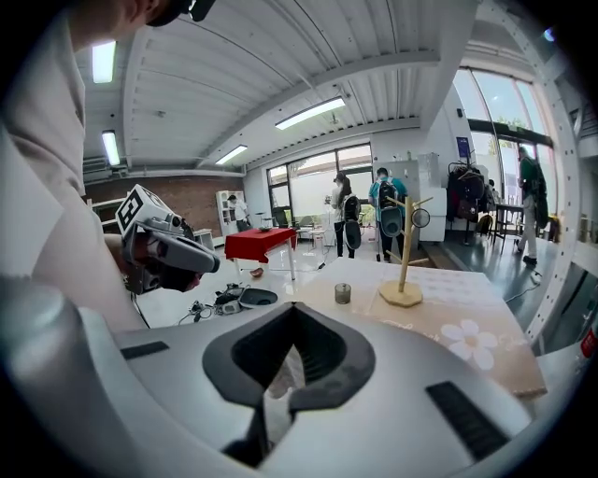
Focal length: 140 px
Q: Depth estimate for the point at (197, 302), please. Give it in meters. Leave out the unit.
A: 1.486
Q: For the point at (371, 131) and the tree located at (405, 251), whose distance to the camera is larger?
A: point at (371, 131)
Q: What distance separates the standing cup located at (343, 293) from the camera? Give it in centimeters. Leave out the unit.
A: 43.0
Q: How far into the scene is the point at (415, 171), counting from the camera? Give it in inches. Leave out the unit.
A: 82.8
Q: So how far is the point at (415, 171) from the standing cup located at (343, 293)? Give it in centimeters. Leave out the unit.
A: 306.0
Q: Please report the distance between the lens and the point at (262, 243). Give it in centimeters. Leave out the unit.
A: 151.6
